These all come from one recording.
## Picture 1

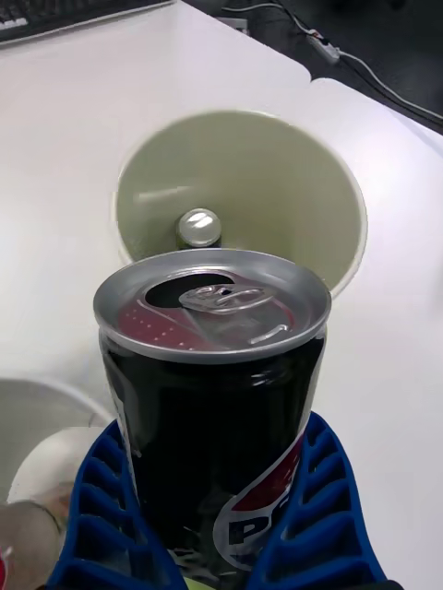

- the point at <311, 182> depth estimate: 13.9 in.
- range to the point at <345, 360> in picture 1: 19.3 in.
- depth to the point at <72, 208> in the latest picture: 21.2 in.
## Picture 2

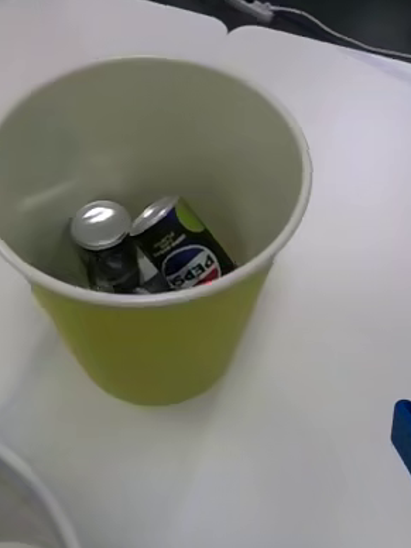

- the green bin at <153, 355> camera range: 14.3 in.
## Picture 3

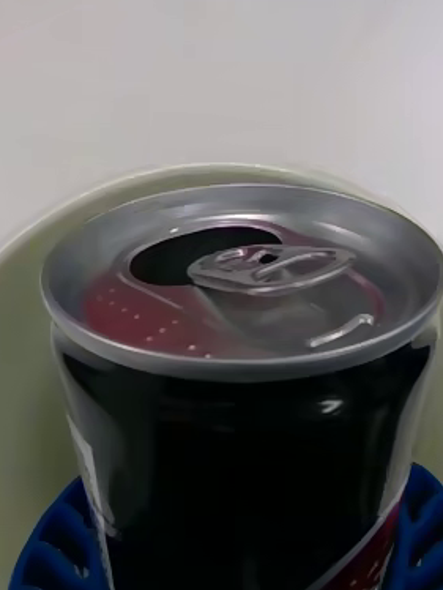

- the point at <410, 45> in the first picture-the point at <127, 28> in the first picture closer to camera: The point at <127, 28> in the first picture.
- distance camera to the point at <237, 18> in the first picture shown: 85.7 in.
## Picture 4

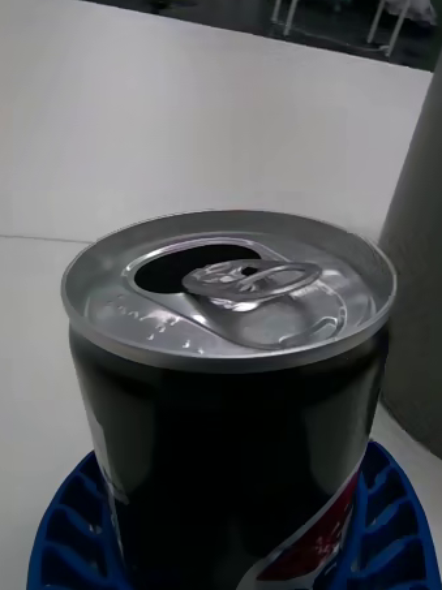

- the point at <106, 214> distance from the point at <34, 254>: 2.4 in.
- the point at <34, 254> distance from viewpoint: 11.4 in.
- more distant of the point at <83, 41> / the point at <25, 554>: The point at <83, 41>.
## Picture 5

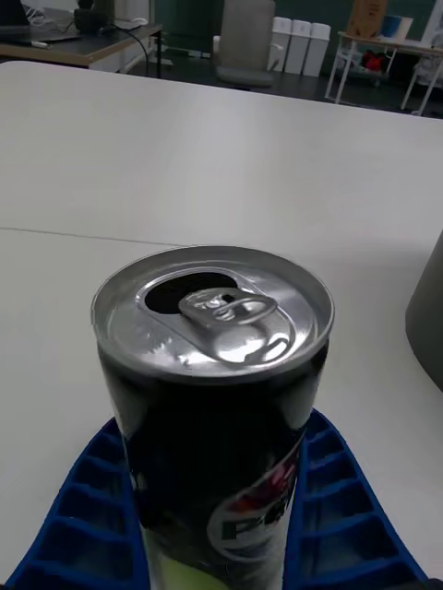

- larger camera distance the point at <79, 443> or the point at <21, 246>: The point at <21, 246>.
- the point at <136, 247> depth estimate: 11.2 in.
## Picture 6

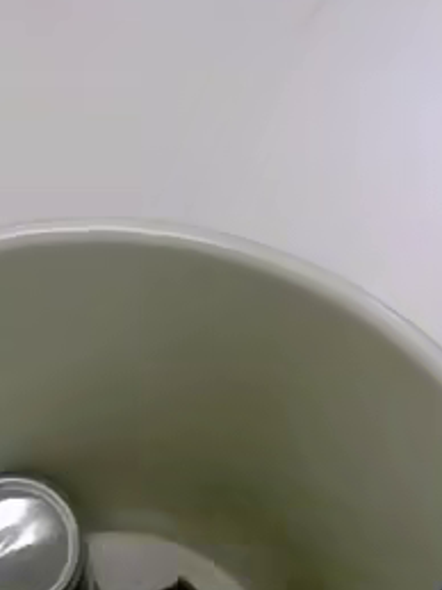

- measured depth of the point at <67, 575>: 11.3 in.
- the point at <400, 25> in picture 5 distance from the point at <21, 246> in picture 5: 198.8 in.
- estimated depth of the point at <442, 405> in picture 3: 9.7 in.
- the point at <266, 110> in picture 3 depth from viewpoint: 19.8 in.
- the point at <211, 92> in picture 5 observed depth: 28.4 in.
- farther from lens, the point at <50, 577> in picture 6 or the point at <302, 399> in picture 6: The point at <50, 577> in picture 6.
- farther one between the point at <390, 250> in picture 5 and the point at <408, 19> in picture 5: The point at <408, 19> in picture 5.
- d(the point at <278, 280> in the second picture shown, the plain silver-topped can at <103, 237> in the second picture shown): 7.8 in.
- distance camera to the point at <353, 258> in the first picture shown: 11.0 in.
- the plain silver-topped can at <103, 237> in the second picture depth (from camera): 17.9 in.
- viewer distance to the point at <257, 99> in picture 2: 15.0 in.
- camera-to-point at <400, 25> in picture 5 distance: 151.8 in.
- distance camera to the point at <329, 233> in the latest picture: 19.1 in.
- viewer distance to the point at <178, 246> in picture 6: 8.3 in.
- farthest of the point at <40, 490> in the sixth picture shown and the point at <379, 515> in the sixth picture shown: The point at <40, 490> in the sixth picture shown.
